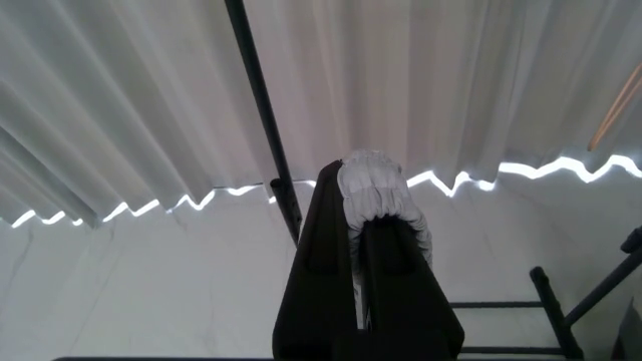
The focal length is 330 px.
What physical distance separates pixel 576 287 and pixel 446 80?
2.720ft

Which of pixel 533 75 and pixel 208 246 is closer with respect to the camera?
pixel 533 75

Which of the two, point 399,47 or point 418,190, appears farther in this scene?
point 418,190

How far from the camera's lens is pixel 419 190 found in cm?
145.9

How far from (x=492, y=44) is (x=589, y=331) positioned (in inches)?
37.30

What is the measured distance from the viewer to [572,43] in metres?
1.03

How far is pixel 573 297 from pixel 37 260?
86.82 inches

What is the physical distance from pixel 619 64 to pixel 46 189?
91.78 inches

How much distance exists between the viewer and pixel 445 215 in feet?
4.46

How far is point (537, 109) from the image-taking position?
1.22 metres

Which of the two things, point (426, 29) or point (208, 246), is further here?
point (208, 246)

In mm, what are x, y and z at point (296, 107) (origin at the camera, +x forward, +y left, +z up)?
(1240, 88, 283)

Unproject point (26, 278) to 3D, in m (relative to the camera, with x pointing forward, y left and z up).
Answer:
(1.453, 1.321, -0.433)

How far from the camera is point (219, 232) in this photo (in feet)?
4.82

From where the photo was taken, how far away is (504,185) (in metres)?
1.42

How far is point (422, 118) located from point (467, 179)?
1.322 feet

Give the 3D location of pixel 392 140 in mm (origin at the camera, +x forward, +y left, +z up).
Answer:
(1351, -303, 171)

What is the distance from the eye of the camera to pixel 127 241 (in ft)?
4.94

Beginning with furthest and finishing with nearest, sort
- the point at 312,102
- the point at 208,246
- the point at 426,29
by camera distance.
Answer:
1. the point at 208,246
2. the point at 312,102
3. the point at 426,29

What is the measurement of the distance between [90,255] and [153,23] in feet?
3.60

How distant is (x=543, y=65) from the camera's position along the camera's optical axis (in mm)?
1086

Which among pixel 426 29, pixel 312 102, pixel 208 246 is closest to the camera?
pixel 426 29

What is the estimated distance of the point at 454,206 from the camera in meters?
1.39
